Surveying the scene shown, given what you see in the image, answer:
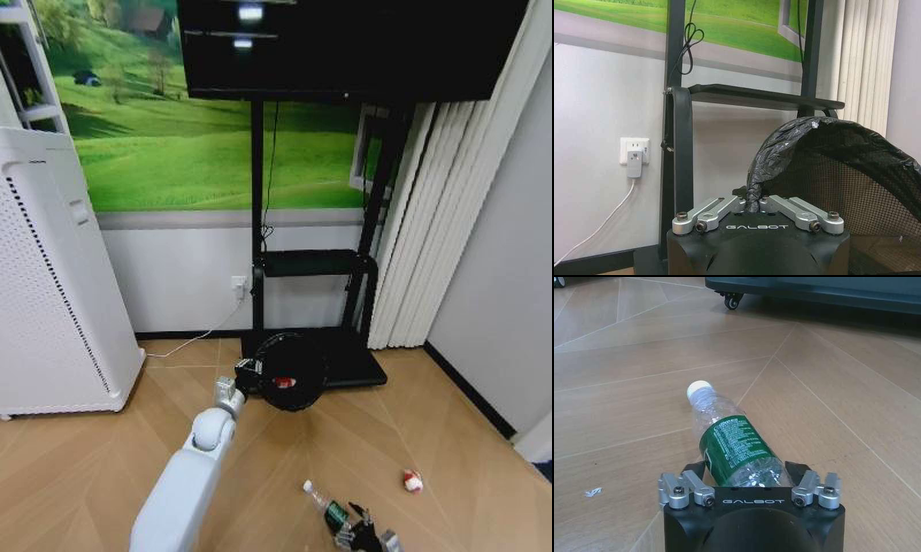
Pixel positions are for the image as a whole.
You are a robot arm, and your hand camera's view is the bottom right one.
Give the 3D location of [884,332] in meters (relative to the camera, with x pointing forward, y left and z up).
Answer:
(0.520, -0.349, 0.196)

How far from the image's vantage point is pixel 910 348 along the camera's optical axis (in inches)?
18.03

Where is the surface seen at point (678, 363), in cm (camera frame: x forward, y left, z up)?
(39.8, 10.0, 9.3)

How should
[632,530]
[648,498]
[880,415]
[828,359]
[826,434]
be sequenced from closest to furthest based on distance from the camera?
[632,530] → [648,498] → [826,434] → [880,415] → [828,359]

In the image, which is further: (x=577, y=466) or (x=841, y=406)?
(x=841, y=406)

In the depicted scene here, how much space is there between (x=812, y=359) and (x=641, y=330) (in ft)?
1.26

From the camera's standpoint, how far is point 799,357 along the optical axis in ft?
1.40

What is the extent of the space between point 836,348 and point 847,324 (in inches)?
6.18

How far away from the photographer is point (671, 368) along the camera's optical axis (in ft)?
1.26

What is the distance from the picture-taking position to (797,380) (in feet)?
1.19

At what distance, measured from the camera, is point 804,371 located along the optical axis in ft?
1.26

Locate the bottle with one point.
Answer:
[734, 445]

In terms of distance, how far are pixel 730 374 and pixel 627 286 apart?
2.338 feet

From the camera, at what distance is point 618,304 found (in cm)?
65.1

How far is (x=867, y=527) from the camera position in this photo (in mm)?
191

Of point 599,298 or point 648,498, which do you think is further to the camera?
point 599,298

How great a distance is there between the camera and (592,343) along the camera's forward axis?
457 mm

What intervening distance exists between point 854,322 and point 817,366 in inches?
10.72
